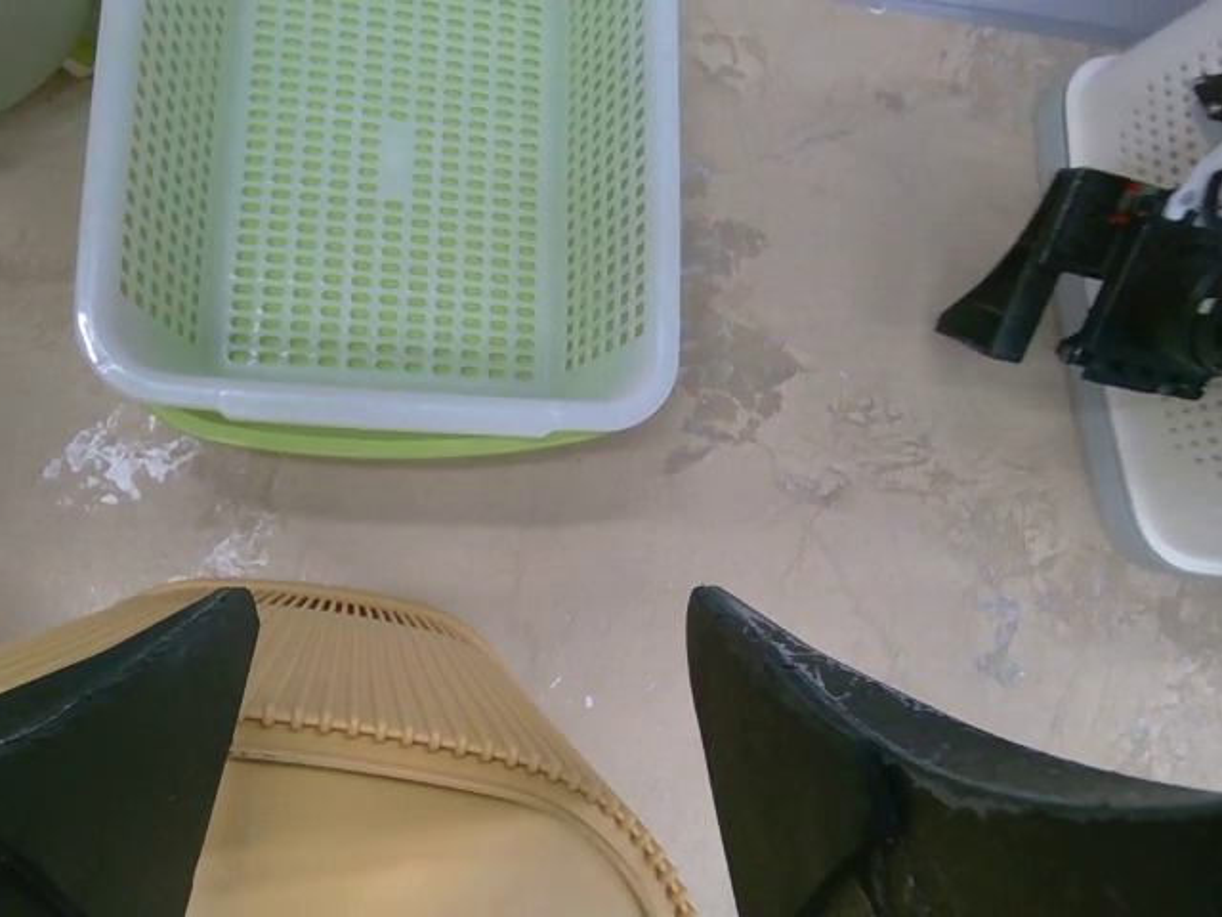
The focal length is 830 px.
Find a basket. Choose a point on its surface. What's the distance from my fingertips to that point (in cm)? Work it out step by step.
Where the fingertips would meet: pixel (475, 600), depth ≈ 14.8 cm
Basket: pixel (377, 249), depth ≈ 47.6 cm
Forward = object depth - fingertip depth = 47.6 - 14.8 = 32.8 cm
Right of the fingertips ≈ -7.3 cm
Down from the fingertips ≈ -15.0 cm
Straight-line distance = sqrt(forward^2 + right^2 + down^2) = sqrt(32.8^2 + (-7.3)^2 + (-15.0)^2) = 36.8 cm
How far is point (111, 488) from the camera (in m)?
0.430
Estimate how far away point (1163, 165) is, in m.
0.487
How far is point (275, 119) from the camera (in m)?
0.476
